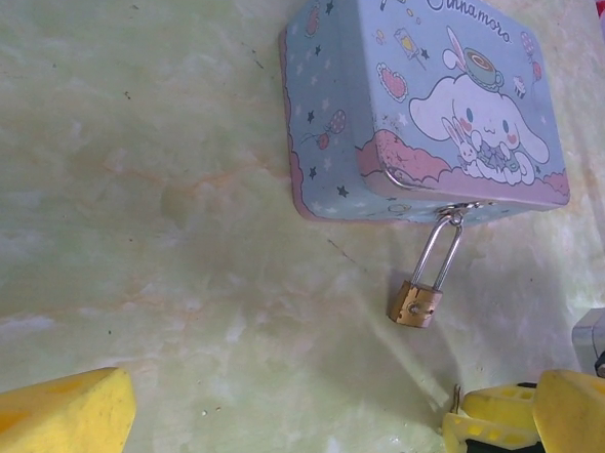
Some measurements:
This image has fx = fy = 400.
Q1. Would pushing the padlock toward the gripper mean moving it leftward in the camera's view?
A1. Yes

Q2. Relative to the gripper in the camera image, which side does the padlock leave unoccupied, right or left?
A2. Left

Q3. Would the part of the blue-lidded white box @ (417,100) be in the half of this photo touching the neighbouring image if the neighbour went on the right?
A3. Yes

